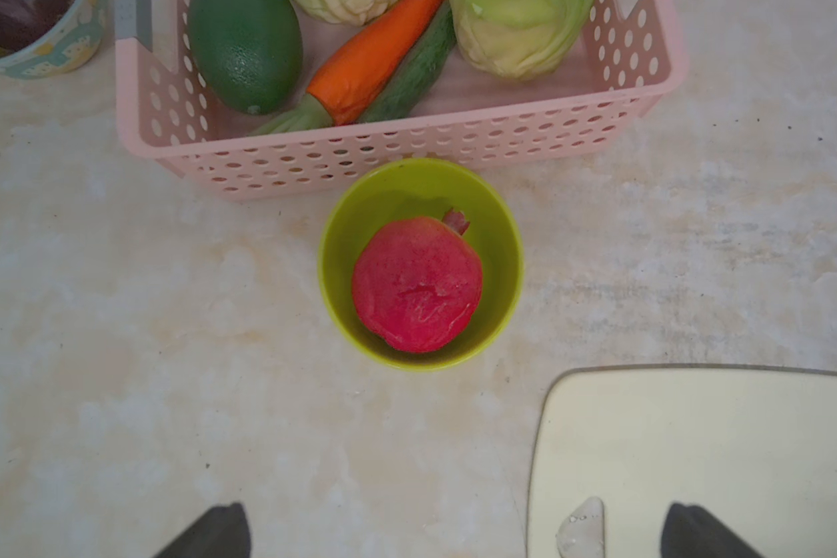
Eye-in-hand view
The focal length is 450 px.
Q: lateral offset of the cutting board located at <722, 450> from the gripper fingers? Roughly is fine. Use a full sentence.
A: The side offset from the fingertips to the cutting board located at <722, 450> works out to 17cm to the right.
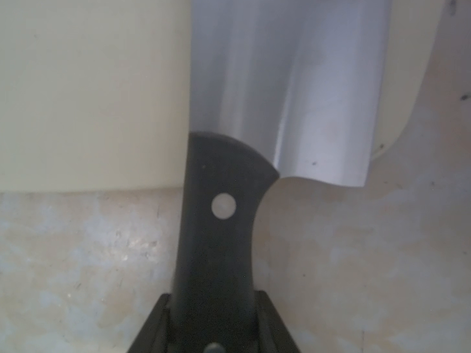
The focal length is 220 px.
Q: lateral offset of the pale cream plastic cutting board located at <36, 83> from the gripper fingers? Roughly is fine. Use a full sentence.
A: The side offset from the fingertips to the pale cream plastic cutting board located at <36, 83> works out to 7cm to the left.
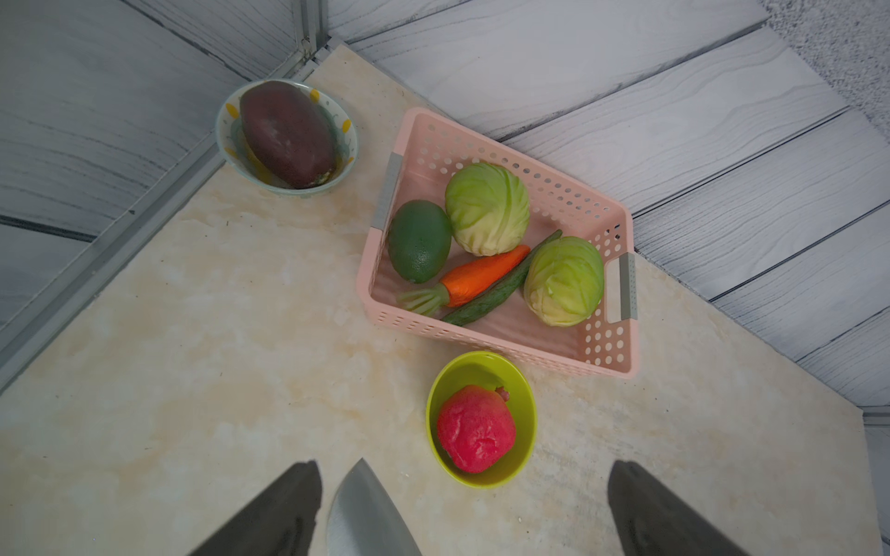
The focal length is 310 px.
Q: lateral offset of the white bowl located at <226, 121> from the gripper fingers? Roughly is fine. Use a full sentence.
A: The side offset from the fingertips to the white bowl located at <226, 121> works out to 20cm to the left.
